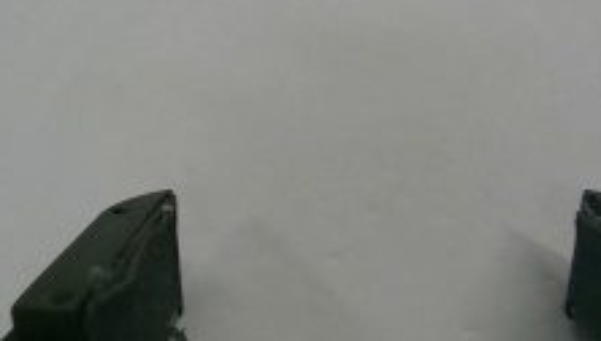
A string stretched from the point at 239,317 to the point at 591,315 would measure 5.8 centimeters.
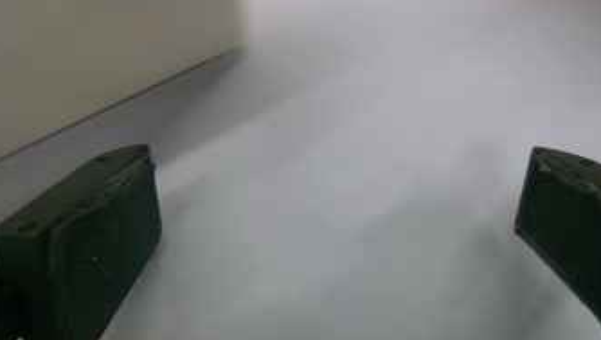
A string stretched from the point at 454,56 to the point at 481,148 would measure 3.5 centimeters.
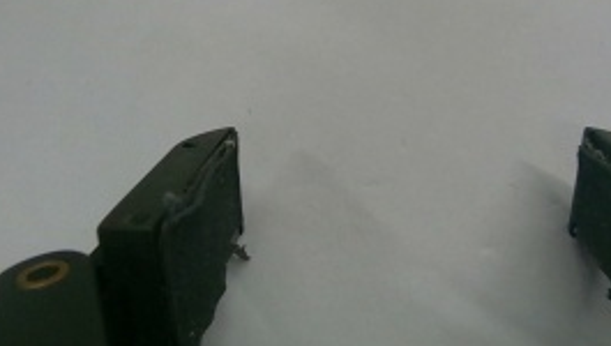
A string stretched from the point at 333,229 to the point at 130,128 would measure 5.5 centimeters.
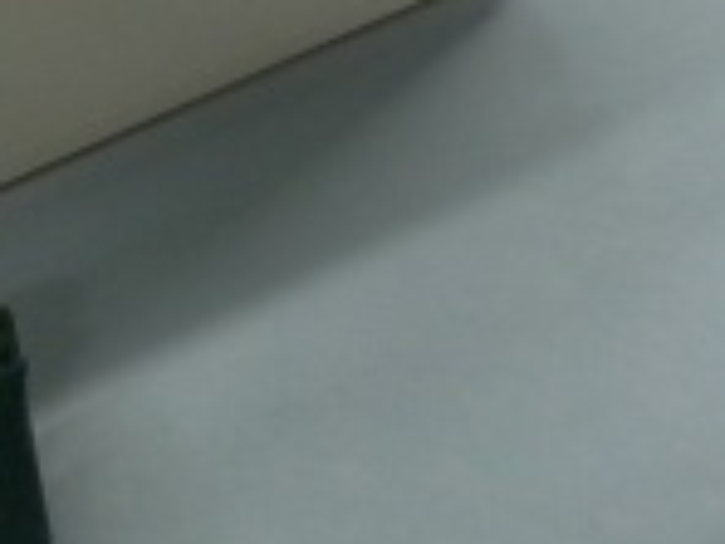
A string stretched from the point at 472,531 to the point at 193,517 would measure 2.5 centimeters.
